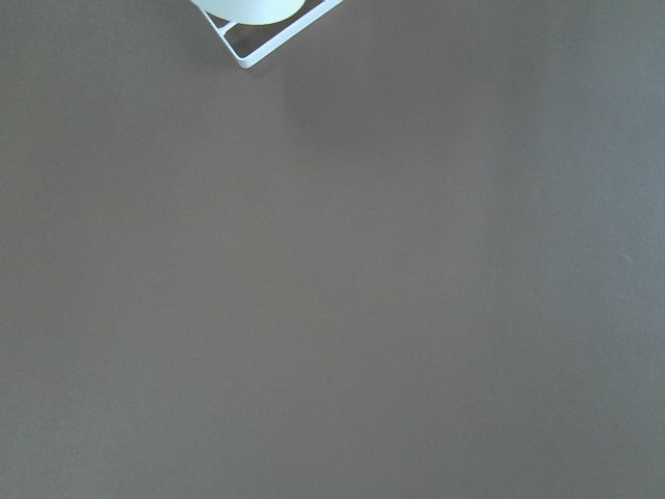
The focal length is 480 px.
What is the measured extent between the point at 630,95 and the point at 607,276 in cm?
13.0

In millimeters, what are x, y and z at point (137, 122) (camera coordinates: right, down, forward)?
(-137, -91, 338)

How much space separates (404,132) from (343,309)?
13.1 centimetres

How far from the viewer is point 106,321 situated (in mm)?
336

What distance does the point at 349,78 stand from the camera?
0.340 m

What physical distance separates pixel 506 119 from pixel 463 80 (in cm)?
4.0

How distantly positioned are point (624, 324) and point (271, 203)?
264 mm

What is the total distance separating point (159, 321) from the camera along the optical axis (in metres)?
0.337

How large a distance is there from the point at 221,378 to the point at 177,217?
0.383 feet

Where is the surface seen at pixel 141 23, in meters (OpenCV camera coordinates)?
(-0.134, -0.161, 0.338)

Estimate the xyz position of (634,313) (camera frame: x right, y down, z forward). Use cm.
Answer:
(21.3, 4.3, 34.1)

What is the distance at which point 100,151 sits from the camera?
1.107 ft

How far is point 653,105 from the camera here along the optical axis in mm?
343

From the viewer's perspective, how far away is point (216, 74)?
13.33 inches

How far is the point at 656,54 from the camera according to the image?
343 mm

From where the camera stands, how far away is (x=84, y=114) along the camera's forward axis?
338 millimetres

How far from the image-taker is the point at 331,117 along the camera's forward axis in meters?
0.339

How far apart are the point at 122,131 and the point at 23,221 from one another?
0.093 metres
